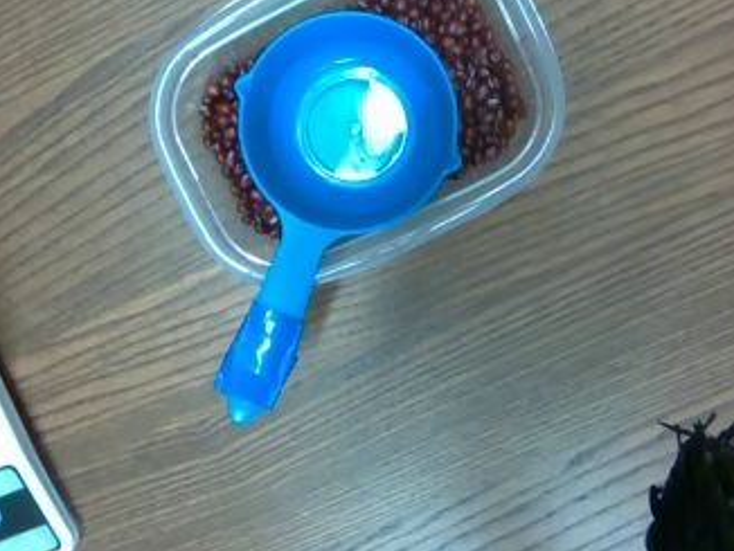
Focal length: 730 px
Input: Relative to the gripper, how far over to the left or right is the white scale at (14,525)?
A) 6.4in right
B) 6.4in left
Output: B) 6.4in left
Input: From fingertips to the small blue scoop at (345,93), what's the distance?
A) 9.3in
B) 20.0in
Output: A) 9.3in
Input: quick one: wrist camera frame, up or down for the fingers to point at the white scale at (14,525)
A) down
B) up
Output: A) down
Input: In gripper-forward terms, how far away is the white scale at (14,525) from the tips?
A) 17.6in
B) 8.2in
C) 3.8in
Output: B) 8.2in
